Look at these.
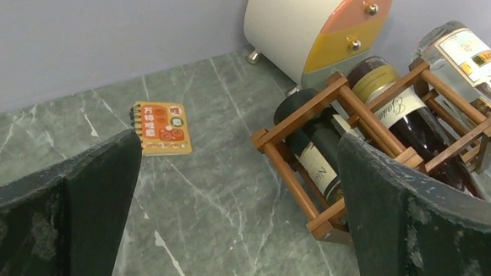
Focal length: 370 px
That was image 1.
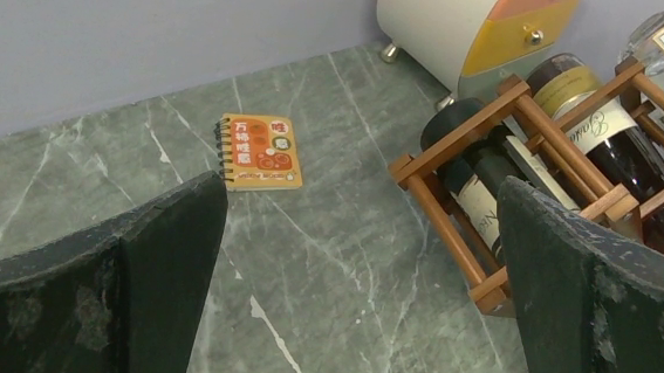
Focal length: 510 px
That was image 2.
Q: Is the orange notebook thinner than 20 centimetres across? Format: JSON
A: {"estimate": true}
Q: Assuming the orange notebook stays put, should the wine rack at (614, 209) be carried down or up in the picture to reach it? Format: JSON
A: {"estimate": "up"}
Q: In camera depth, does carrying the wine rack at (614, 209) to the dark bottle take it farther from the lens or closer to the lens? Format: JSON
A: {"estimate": "farther"}
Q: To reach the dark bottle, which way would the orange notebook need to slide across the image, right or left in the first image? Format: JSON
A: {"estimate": "right"}
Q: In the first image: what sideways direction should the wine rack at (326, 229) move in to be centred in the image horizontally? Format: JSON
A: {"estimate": "left"}
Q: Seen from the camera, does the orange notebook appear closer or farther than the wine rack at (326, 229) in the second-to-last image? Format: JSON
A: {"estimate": "farther"}
